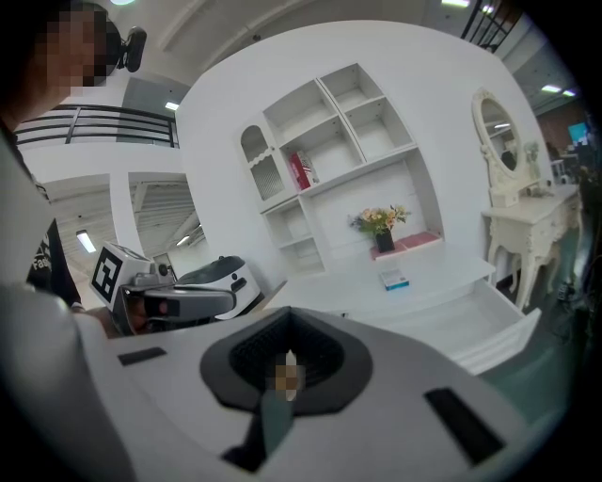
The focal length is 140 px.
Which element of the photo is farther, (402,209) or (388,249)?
(388,249)

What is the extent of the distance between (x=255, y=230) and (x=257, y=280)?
1.749 feet

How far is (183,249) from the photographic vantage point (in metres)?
5.520

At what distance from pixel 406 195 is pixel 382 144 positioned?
371mm

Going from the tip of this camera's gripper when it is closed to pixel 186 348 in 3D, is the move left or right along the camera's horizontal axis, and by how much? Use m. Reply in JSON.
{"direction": "left", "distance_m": 0.044}

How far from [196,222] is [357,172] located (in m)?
4.839

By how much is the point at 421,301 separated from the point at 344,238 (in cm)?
69.3

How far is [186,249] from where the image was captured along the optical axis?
538.9 cm

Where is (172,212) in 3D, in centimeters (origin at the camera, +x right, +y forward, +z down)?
(-301.0, 283.2, -70.3)

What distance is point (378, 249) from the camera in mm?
778

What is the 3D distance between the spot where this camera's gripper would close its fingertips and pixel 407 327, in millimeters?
563

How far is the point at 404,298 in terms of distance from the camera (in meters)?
0.392

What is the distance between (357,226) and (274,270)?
33.03 inches

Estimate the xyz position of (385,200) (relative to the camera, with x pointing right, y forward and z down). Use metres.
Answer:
(0.597, 0.835, -0.264)

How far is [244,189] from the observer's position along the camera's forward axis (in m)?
1.233

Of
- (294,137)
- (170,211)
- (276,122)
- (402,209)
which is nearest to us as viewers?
(402,209)

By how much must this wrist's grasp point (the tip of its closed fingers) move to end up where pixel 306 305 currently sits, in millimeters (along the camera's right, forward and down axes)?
(57, 510, 243)

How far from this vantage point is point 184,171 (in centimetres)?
156.8

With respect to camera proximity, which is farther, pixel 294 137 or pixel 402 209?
pixel 294 137

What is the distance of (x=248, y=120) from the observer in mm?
788

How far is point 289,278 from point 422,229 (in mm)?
986

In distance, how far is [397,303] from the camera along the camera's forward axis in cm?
39.2

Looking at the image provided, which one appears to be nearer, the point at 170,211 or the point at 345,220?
the point at 345,220

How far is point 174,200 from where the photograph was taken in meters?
2.415

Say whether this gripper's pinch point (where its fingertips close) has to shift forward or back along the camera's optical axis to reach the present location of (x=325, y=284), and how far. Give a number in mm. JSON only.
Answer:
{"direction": "forward", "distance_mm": 629}

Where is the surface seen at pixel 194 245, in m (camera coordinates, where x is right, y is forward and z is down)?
(-4.088, 5.081, 0.179)

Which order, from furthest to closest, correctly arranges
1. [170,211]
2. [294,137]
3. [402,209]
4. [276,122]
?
[170,211] > [276,122] > [294,137] > [402,209]
